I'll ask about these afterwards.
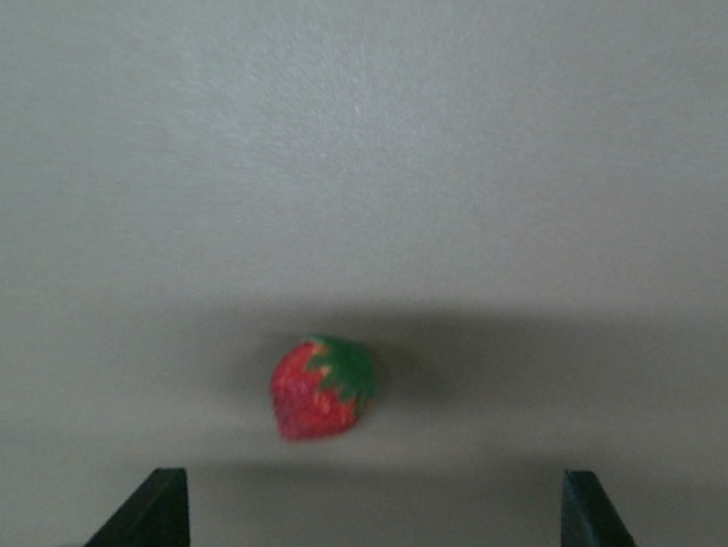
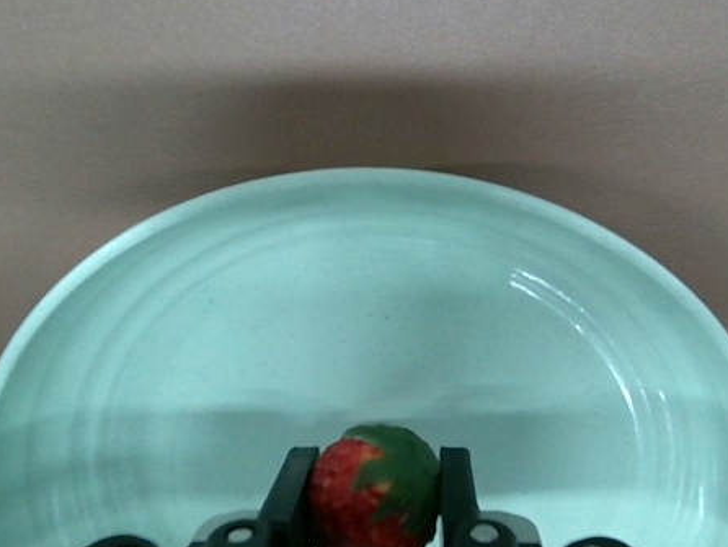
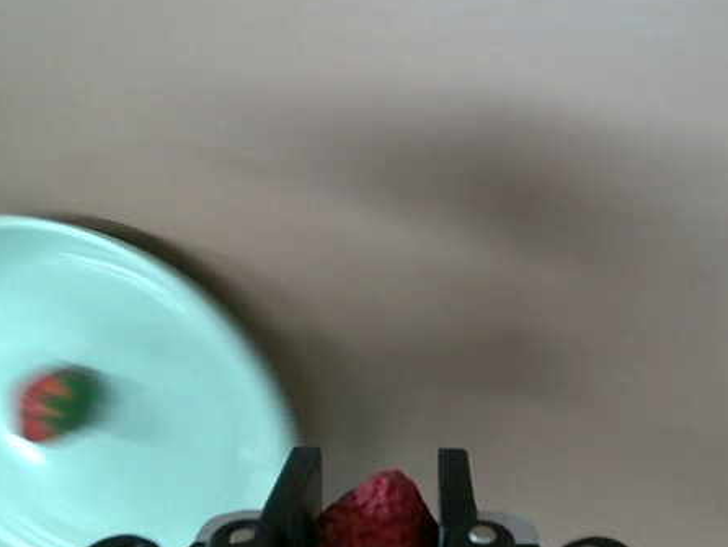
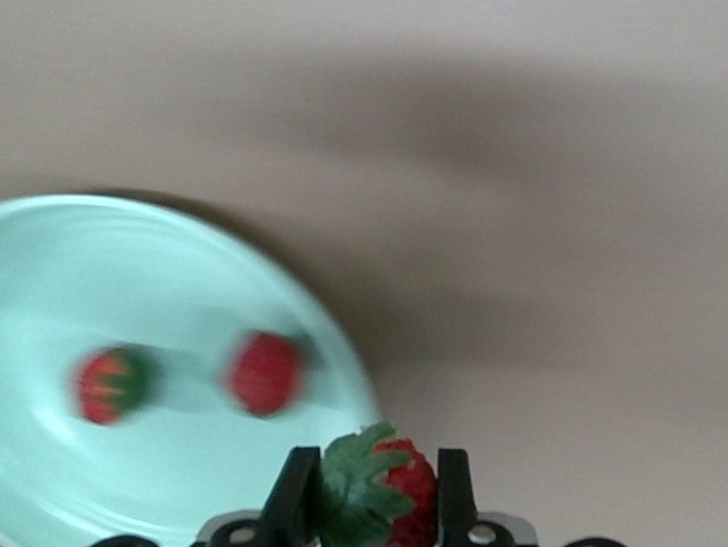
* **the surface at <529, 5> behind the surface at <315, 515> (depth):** 5 cm
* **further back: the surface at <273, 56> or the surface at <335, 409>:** the surface at <335, 409>
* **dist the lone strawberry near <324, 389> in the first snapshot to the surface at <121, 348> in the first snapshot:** 8 cm
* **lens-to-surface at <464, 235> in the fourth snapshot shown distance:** 24 cm
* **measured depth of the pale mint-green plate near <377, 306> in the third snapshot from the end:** 16 cm
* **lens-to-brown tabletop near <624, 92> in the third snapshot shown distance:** 20 cm
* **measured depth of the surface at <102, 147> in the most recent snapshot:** 25 cm
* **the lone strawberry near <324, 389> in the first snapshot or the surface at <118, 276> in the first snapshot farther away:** the surface at <118, 276> in the first snapshot
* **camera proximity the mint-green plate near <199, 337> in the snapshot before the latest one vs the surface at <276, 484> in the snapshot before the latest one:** the surface at <276, 484> in the snapshot before the latest one
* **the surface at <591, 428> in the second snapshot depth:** 17 cm
